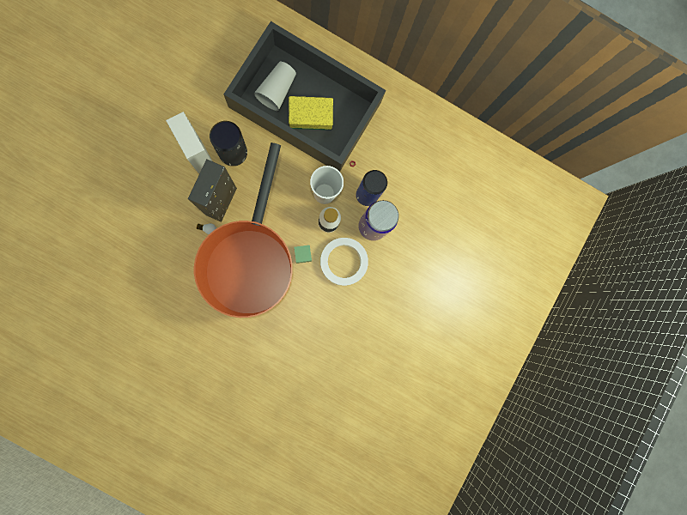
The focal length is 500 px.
Operator: the depth at the point at <371, 259>?
Robot: Around 1159 mm.
Operator: What's the depth to the can at <371, 187>?
Robot: Looks like 1036 mm.
Operator: Which one is deeper in the image, the point at <511, 142> or the point at <251, 223>?
Robot: The point at <511, 142> is the more distant one.
